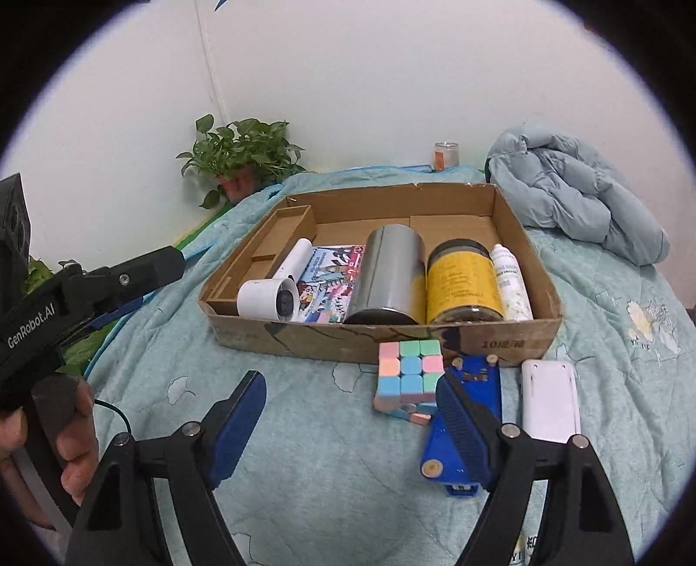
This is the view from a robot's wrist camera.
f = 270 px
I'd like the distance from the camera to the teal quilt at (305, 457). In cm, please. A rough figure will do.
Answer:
Around 24 cm.
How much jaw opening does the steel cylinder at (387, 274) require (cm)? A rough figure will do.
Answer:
Approximately 8 cm.
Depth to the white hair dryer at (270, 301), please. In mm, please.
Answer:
It's 301 mm away.
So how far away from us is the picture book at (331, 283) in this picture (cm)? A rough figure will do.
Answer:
Depth: 39 cm.
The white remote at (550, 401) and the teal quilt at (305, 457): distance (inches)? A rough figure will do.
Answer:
I'd say 11 in.
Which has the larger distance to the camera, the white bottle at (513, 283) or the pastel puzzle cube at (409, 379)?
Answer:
The white bottle is the more distant one.
